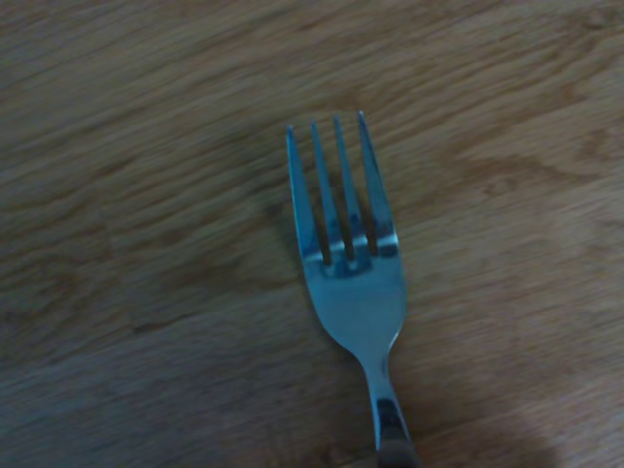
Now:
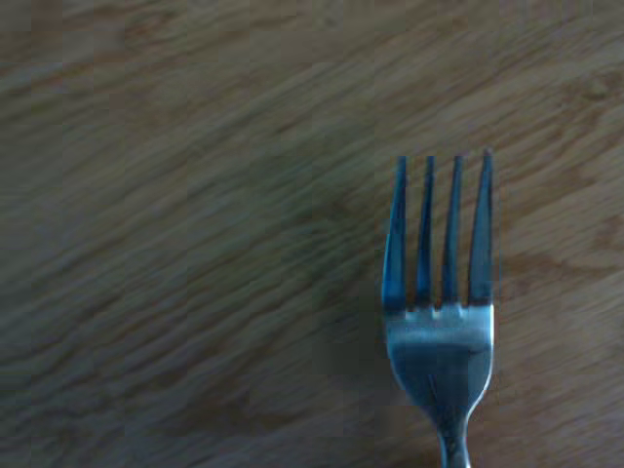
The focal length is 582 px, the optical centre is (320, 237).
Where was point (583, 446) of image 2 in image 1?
[556, 333]
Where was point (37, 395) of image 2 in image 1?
[45, 240]
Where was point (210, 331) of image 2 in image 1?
[215, 199]
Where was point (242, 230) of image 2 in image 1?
[255, 111]
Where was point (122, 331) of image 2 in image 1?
[133, 191]
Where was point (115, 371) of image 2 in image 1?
[122, 226]
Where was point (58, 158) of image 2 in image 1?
[93, 32]
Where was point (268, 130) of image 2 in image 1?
[290, 26]
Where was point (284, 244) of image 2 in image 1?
[293, 127]
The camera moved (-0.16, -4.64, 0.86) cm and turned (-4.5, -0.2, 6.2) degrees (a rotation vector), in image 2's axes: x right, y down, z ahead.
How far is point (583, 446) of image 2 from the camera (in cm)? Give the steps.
Match in image 1: (556, 333)
Lens distortion: small
Without the rotation = (556, 333) rotated by (4.5, 0.2, -6.2) degrees = (563, 261)
Disparity in y = 261 - 446 = -185 px
Pixels from centre = 261 - 237 = 24 px
Depth = (focal length · move down - pixels from centre · move ahead) / disparity = (582 · (-4.64) - 24 · 0.86) / (-185) = (-2700.48 - 20.64) / (-185) = -2721.12 / (-185) = 14.7 cm
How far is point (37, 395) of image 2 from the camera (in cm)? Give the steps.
Match in image 1: (45, 240)
Lens distortion: small
Without the rotation = (45, 240) rotated by (4.5, 0.2, -6.2) degrees = (47, 224)
Disparity in y = 224 - 395 = -171 px
Pixels from centre = 224 - 237 = -13 px
Depth = (focal length · move down - pixels from centre · move ahead) / disparity = (582 · (-4.64) - (-13) · 0.86) / (-171) = (-2700.48 - (-11.18)) / (-171) = -2689.3 / (-171) = 15.7 cm
